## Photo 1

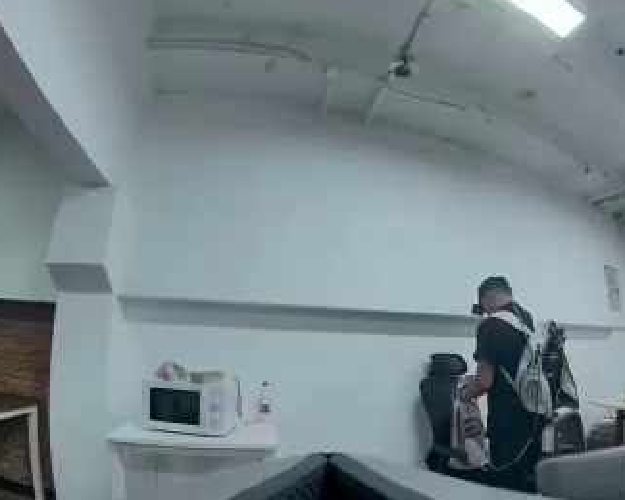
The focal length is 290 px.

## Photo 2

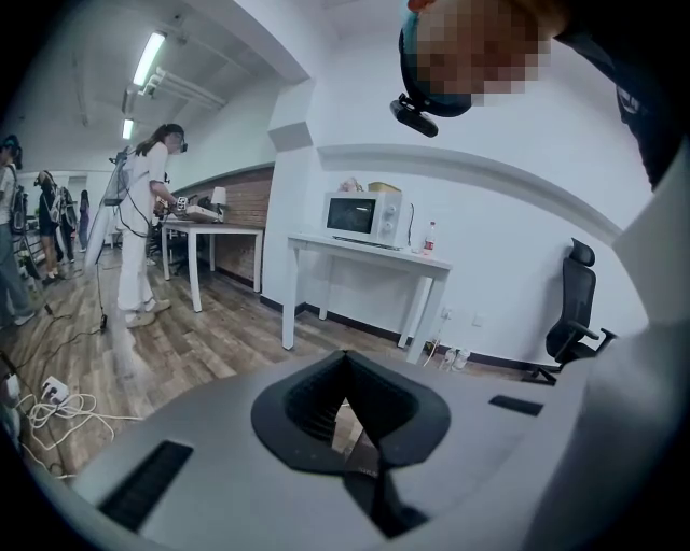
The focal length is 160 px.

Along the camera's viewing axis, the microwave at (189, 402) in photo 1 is 1.18 m out.
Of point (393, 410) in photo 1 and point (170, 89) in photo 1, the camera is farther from point (170, 89) in photo 1.
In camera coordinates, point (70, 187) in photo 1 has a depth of 1.63 m.
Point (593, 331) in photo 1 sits 2.25 m from the camera.
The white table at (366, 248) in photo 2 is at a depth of 0.67 m.
